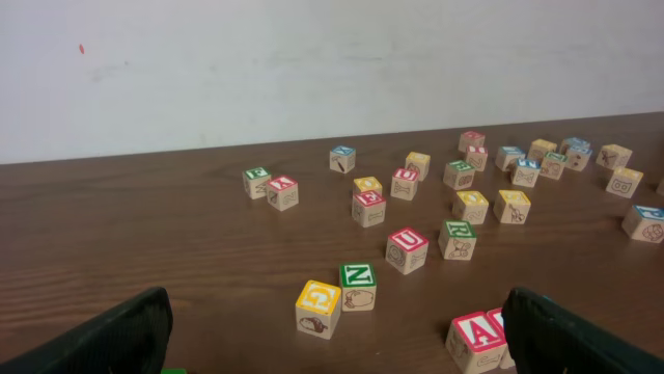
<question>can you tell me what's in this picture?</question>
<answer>lots of wooden letter blocks in different colors are scattered over a dark wood surface with a pale wall behind it, and dark gripper fingers show at the bottom corners.</answer>
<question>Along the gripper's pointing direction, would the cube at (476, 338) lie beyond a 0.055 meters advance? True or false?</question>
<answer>true</answer>
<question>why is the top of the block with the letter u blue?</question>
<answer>it's not blue, it's red</answer>
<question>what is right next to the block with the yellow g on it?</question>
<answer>a block with a green n on it</answer>
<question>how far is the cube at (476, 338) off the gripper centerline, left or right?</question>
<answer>right 0.10 meters</answer>
